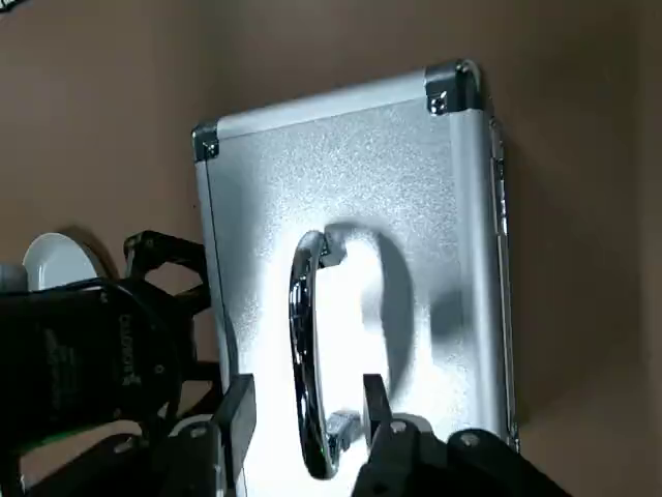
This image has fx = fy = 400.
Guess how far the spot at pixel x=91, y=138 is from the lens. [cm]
Approx. 49.2 cm
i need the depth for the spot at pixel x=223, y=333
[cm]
Approx. 22.1 cm
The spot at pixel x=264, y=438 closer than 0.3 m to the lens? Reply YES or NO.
YES
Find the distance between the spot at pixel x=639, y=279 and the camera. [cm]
Approx. 27.2 cm
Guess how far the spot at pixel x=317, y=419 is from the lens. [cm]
Approx. 15.5 cm
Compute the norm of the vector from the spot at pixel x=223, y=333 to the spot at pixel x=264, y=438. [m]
Approx. 0.061 m
